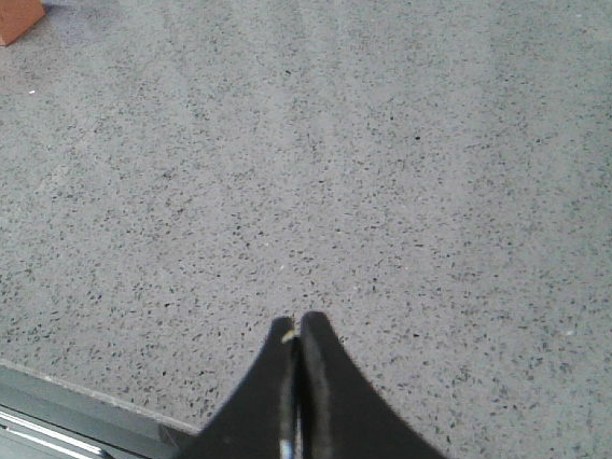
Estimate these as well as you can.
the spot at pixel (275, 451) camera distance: 6.7 cm
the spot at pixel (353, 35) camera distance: 44.1 cm
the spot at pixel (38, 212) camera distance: 34.3 cm
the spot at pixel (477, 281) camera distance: 27.7 cm
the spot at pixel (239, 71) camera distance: 42.3 cm
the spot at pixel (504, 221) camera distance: 30.1 cm
